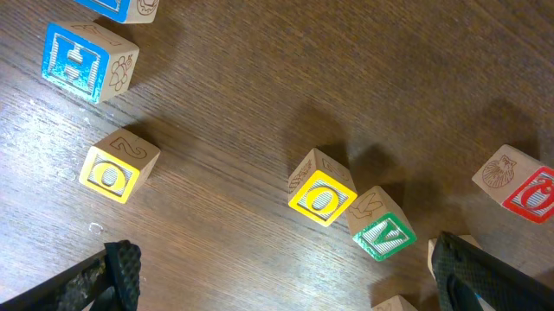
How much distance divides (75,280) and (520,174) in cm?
20.6

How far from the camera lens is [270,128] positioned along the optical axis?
0.180m

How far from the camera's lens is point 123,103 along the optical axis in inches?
7.04

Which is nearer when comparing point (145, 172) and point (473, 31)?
point (473, 31)

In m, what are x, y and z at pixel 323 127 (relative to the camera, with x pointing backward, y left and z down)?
(-0.177, -0.029, -0.018)

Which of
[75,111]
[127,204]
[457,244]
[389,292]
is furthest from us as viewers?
[389,292]

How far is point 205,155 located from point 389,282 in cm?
18.4

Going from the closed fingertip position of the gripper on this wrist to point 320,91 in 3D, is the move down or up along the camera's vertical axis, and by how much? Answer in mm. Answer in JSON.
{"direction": "up", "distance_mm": 72}

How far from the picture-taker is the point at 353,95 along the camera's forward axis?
0.550 ft

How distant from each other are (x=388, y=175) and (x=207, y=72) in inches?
5.29

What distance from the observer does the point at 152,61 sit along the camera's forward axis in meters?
0.166

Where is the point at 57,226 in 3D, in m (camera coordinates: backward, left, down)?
(-0.229, 0.181, 0.059)

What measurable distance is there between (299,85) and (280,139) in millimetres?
37

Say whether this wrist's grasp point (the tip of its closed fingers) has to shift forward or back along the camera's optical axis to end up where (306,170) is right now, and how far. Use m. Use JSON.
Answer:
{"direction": "forward", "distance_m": 0.074}

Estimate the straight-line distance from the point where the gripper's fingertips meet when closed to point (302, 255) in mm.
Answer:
140

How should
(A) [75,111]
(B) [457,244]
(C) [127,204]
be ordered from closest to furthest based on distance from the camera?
(B) [457,244] < (A) [75,111] < (C) [127,204]

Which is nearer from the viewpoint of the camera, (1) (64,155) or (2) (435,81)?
(2) (435,81)

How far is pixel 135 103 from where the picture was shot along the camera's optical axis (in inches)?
7.02

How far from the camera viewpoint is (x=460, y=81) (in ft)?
0.526

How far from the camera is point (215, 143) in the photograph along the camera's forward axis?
187mm

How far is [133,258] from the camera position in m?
0.086

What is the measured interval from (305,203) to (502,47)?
0.452ft

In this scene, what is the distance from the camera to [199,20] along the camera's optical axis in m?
0.155

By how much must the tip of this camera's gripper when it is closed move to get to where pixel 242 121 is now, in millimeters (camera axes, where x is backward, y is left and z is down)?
(-84, 21, -56)

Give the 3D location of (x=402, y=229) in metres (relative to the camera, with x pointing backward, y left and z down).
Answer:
(-0.171, -0.076, 0.045)

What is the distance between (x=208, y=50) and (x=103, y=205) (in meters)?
0.148

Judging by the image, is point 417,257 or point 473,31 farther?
point 417,257
